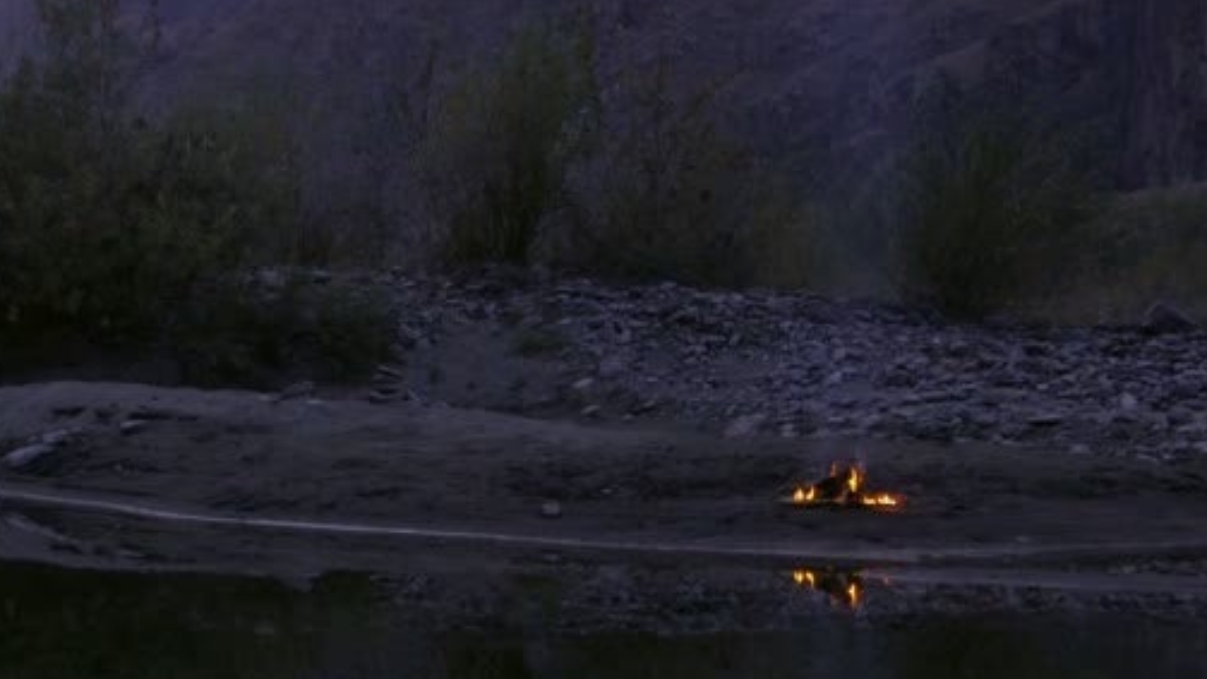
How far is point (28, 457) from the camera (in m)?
14.227
